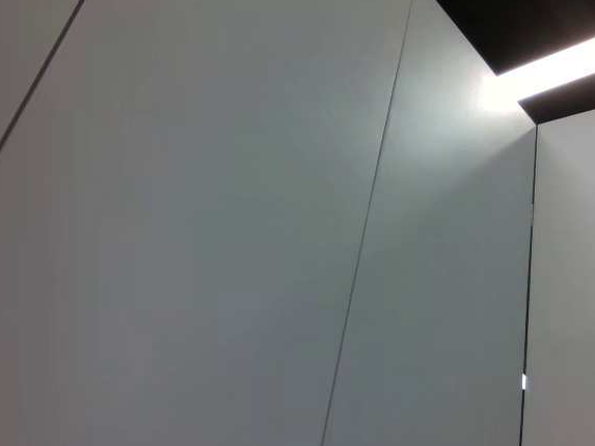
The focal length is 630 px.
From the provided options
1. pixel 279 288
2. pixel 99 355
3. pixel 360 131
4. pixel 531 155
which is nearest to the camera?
pixel 99 355

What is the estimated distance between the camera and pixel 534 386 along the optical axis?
3.271 feet

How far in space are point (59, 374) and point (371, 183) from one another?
1.525 ft

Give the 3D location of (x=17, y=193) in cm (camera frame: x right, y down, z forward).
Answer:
(-20.6, -2.2, 46.3)

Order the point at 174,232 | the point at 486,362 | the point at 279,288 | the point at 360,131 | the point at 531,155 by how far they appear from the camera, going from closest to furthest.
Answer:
the point at 174,232
the point at 279,288
the point at 360,131
the point at 486,362
the point at 531,155

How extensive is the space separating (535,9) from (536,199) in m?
2.164

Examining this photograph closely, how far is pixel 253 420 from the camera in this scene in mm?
583

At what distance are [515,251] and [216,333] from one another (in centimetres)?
67.5

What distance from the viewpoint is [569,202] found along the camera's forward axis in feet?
3.666

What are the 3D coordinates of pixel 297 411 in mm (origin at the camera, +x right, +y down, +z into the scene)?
(0, 187, 626)

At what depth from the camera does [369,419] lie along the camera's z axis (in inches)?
27.86

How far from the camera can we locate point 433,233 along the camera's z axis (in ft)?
2.930

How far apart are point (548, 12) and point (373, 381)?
9.076 ft

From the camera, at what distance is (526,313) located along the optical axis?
1.067 m

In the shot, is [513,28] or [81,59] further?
[513,28]

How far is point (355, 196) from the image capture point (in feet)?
2.533

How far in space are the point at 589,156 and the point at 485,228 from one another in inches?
10.81

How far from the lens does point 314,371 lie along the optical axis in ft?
2.151

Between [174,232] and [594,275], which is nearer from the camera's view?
[174,232]

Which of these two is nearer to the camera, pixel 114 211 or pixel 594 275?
pixel 114 211

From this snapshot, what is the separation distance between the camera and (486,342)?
37.16 inches

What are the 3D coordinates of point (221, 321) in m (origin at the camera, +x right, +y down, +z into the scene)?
(-0.070, 0.090, 0.577)

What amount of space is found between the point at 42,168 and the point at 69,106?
60 mm
